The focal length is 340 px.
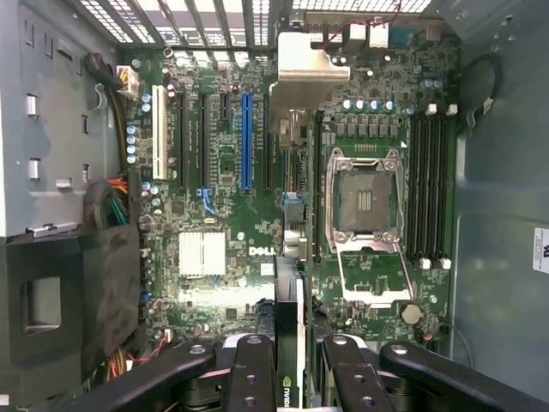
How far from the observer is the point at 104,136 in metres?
0.30

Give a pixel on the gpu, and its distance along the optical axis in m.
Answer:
(287, 326), 0.127 m

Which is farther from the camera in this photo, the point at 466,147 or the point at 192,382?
the point at 466,147

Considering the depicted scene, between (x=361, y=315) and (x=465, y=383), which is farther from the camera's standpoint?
(x=361, y=315)

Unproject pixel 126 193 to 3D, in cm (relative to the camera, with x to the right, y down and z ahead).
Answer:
(-13.2, -1.5, 30.3)

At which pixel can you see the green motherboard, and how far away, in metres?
(224,215), 0.330 metres

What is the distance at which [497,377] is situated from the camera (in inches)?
10.56

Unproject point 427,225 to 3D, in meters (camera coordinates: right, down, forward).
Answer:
(0.153, 0.015, 0.335)

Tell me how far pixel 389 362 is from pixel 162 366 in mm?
62

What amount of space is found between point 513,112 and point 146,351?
38.6 cm

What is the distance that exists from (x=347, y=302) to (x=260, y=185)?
0.14 metres

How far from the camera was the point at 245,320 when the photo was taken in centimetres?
33.8

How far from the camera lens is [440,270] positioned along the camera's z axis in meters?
0.34

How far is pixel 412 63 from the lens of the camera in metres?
0.33

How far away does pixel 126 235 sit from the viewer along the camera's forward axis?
0.924ft

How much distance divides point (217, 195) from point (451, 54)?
0.877ft

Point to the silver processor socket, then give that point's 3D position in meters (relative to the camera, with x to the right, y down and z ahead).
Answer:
(368, 202), at (0.093, -0.008, 0.332)

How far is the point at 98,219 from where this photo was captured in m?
0.26

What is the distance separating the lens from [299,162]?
32.7 centimetres

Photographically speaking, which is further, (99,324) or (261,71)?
(261,71)
